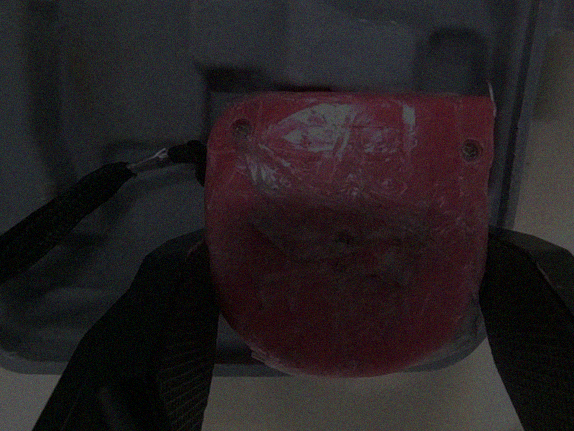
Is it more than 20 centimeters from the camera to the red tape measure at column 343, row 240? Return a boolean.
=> false
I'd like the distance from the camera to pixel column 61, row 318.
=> approx. 10.3 centimeters
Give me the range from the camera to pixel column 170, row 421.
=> approx. 6.5 centimeters
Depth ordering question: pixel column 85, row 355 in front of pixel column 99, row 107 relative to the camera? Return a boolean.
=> true
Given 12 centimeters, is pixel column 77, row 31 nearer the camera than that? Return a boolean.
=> true
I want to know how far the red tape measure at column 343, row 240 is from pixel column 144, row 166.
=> approx. 4.7 centimeters
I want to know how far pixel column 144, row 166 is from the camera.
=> approx. 9.7 centimeters
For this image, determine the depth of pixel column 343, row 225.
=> approx. 8.2 centimeters
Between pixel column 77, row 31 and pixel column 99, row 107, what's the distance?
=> approx. 1.5 centimeters
